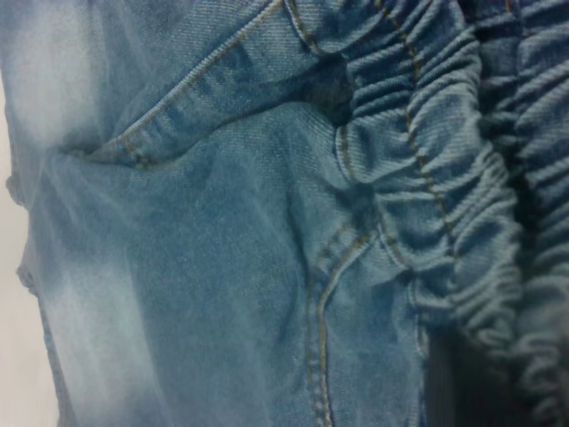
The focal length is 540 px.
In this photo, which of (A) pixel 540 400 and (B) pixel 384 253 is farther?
(B) pixel 384 253

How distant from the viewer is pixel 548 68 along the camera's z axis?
0.443ft

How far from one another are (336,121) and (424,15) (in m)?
0.046

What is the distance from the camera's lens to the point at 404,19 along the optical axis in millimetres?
156

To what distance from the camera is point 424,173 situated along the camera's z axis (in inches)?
6.36

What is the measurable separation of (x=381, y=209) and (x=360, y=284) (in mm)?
31

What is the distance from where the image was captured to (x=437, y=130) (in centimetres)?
15.5

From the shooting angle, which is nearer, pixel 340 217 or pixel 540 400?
pixel 540 400

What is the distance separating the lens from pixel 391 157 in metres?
0.169

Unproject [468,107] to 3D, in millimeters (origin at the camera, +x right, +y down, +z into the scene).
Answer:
(51, -30, 148)

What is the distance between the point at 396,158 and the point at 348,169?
19mm

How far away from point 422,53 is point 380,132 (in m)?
0.026

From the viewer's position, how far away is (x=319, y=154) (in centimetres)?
19.1

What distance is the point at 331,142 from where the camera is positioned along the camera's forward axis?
7.30 inches

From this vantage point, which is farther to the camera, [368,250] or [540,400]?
[368,250]

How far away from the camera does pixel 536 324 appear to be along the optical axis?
133 mm

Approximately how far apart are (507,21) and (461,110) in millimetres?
24

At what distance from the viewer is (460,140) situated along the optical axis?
5.95 inches

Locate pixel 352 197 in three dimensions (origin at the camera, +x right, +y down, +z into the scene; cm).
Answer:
(2.6, -0.7, 18.9)

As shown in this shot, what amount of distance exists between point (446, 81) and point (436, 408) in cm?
9.7

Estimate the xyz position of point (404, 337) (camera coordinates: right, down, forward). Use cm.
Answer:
(4.2, 4.0, 18.1)
